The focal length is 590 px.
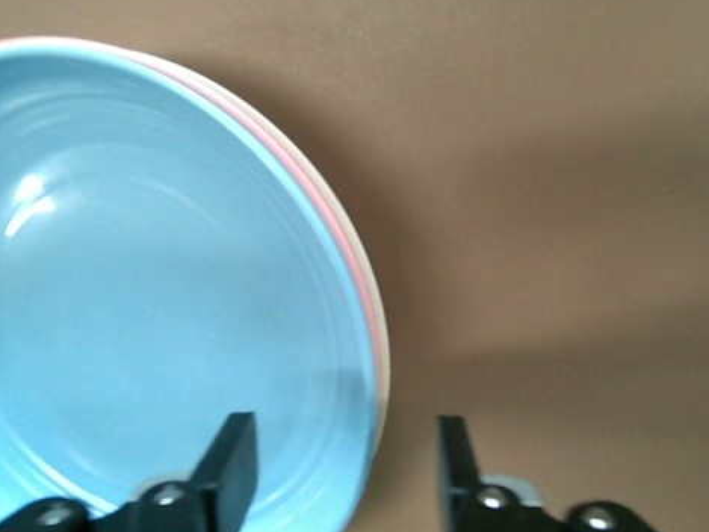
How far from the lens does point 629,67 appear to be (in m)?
0.17

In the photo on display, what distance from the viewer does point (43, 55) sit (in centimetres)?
17.1

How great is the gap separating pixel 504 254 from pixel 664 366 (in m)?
0.06

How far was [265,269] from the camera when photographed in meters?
0.20

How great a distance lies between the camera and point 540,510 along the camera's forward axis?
4.86 inches

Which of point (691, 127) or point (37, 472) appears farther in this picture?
point (37, 472)

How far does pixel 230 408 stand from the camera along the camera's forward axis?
21.9 centimetres

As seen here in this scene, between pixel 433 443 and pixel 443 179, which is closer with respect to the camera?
pixel 443 179

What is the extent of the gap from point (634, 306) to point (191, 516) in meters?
0.14

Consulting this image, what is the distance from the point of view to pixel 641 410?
0.636 feet

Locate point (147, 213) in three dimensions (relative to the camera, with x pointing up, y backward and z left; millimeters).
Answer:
(19, -208, 72)

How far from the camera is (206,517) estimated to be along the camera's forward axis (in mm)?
122

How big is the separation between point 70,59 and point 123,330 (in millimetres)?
99

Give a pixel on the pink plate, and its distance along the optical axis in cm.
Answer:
[348,245], 17.1 cm

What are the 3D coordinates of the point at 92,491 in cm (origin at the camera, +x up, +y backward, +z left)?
(-9.0, -24.3, 10.4)

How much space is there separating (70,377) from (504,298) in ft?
0.56

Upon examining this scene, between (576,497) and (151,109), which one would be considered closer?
(151,109)

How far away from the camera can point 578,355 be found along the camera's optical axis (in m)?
0.20
